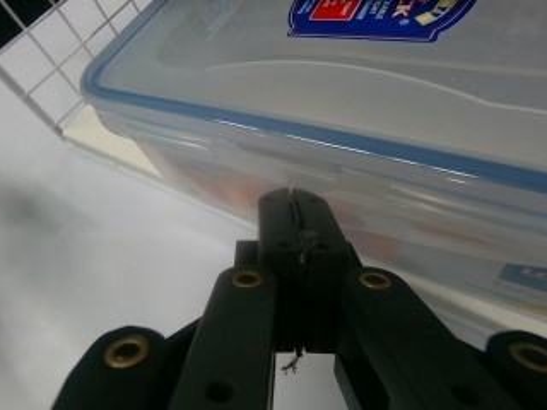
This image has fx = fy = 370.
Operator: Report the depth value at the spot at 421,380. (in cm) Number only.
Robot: 5.3
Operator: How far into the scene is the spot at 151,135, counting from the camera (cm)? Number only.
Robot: 13.5
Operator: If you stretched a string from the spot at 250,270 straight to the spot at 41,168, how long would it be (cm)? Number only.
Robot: 23.4
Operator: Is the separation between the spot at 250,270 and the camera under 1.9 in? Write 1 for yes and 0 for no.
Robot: 0
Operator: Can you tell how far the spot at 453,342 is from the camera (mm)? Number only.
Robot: 61
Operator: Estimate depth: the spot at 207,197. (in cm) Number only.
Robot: 18.3
